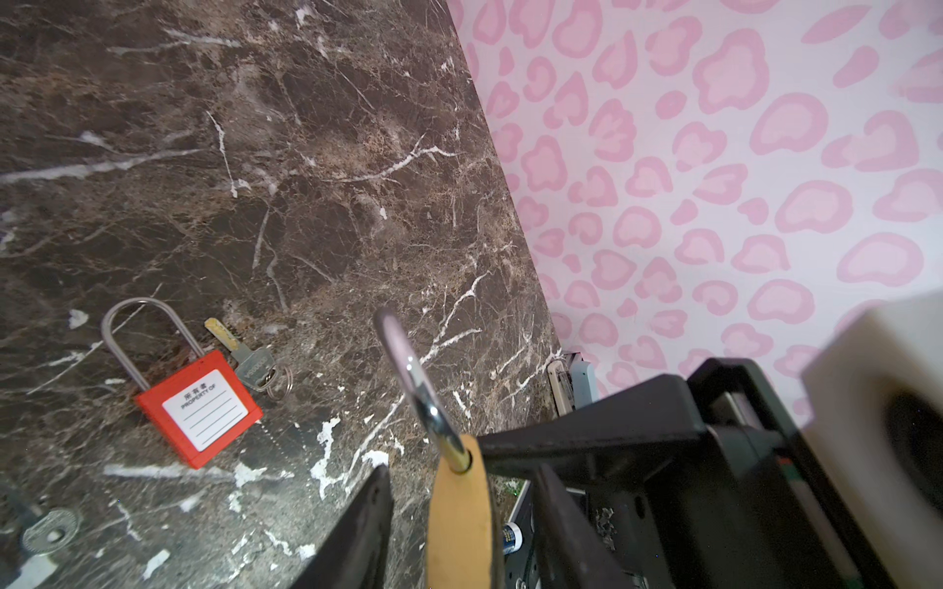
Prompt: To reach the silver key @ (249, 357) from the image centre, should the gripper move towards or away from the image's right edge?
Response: Away from.

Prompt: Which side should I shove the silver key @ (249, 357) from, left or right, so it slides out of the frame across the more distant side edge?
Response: Left.

